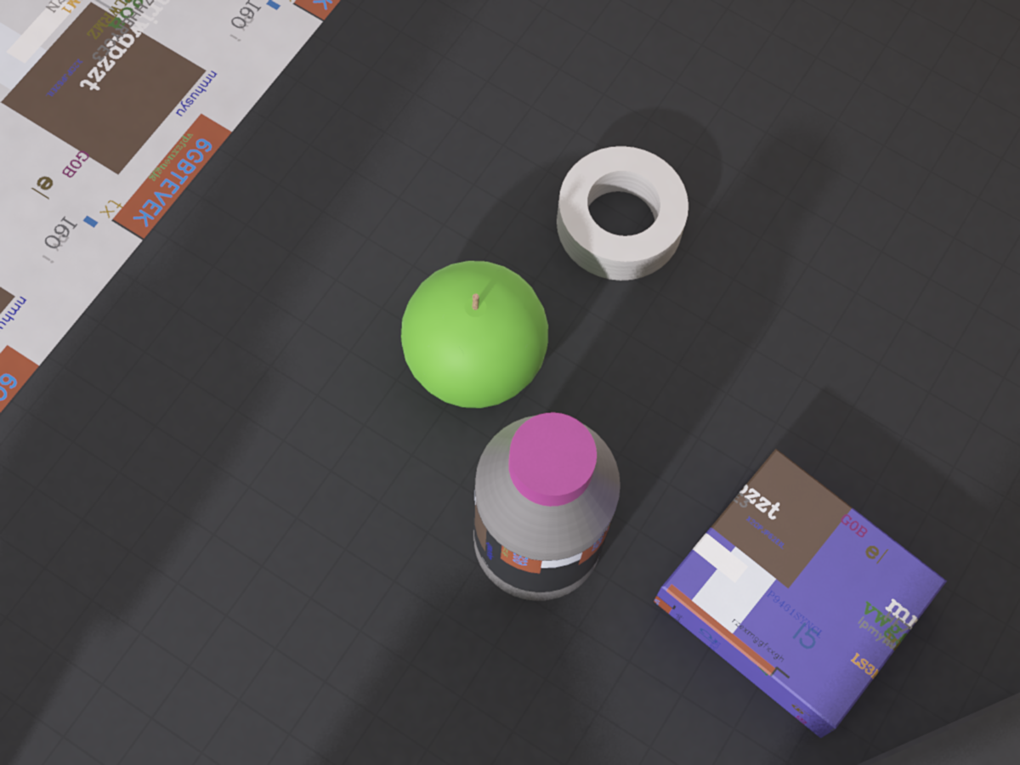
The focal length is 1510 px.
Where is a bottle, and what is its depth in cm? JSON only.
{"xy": [543, 506], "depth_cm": 52.6}
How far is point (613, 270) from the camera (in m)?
0.655
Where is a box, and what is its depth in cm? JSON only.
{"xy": [800, 593], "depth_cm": 58.8}
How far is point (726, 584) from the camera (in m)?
0.589
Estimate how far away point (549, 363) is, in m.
0.648
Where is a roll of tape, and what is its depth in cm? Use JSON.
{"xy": [632, 179], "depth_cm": 66.7}
